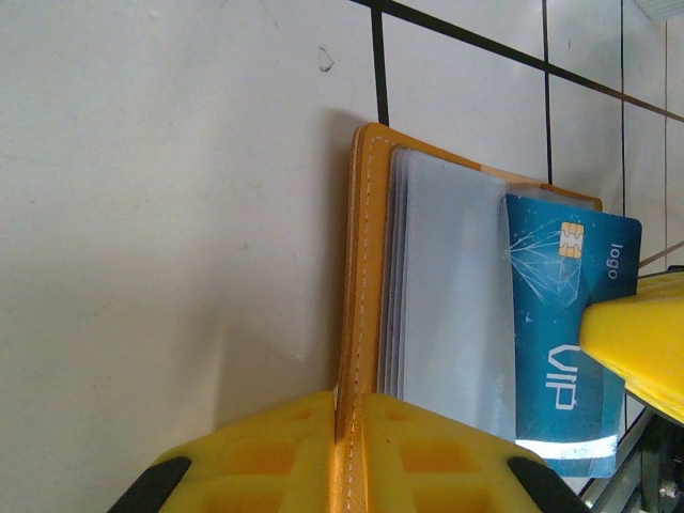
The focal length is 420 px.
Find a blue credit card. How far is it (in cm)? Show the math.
Pixel: (573, 255)
Opposite edges: (573, 207), (573, 476)
Size in the image = 476 - 207 = 269 px
True size ≈ 8.6 cm
Distance = focal length * true size / size in the image = 420 * 8.6 / 269 = 13.4 cm
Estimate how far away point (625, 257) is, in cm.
13.8
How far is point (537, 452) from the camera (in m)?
0.132
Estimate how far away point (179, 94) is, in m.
0.074
